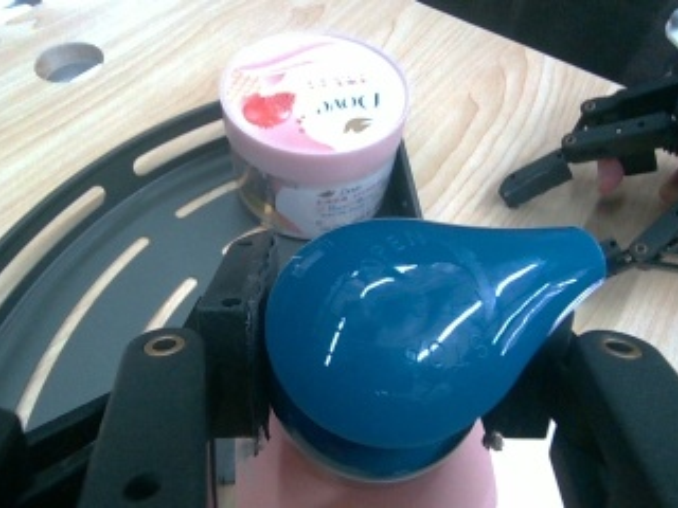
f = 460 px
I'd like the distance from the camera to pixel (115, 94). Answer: The depth is 12.8 in.
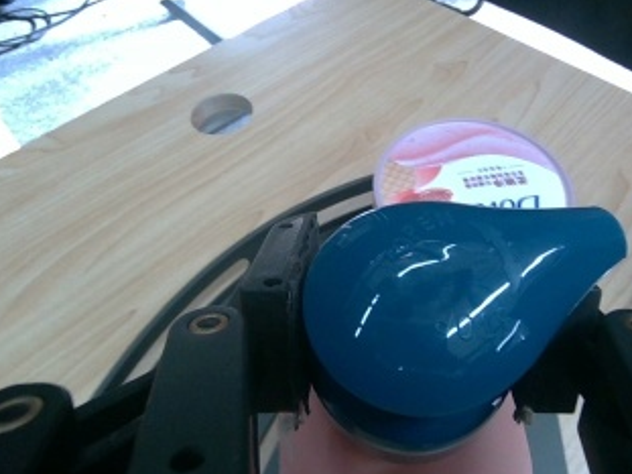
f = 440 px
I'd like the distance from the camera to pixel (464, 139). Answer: The depth is 8.8 in.
